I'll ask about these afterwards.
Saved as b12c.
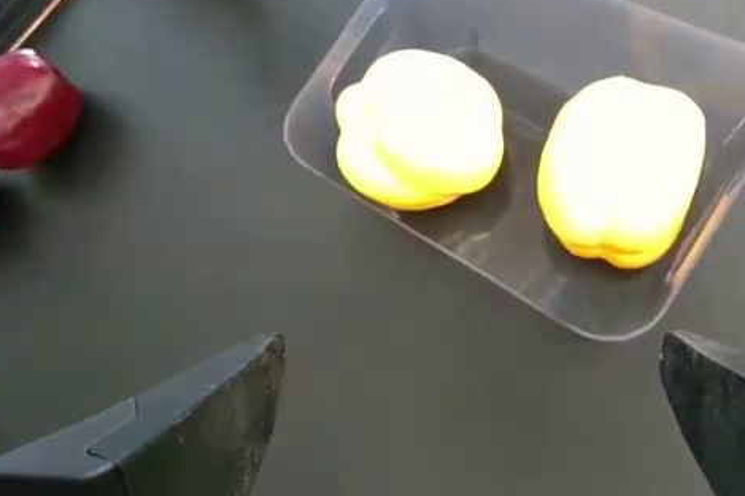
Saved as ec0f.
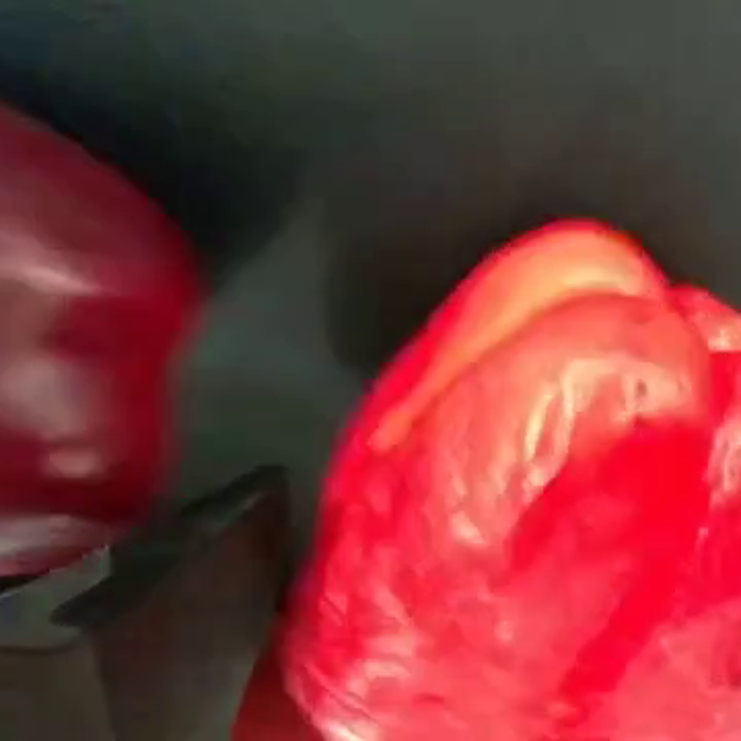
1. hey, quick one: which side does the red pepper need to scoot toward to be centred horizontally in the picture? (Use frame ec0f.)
Left.
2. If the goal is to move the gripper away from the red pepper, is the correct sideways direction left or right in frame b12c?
Right.
